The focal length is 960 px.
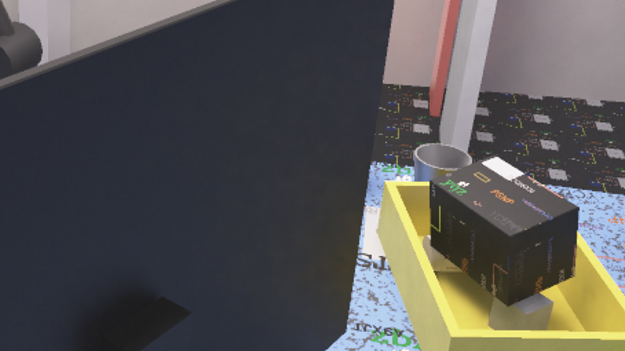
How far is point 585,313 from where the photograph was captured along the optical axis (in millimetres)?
1101

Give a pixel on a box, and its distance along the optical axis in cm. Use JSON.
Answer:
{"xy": [503, 229], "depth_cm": 101.1}

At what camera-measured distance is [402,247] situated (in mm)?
1119

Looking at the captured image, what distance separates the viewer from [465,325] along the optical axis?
1085 mm

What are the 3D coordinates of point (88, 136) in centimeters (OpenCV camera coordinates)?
(-11.7, -2.0, 49.2)

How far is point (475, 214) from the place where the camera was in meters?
1.040

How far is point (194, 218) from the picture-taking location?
61.0cm

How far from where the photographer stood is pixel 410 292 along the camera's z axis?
1083 millimetres

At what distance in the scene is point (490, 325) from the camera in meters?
1.086

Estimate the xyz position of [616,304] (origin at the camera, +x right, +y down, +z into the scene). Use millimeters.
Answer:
(307, 131, 1035)

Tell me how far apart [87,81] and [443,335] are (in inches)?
22.97

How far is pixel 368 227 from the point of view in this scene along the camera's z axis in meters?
1.247
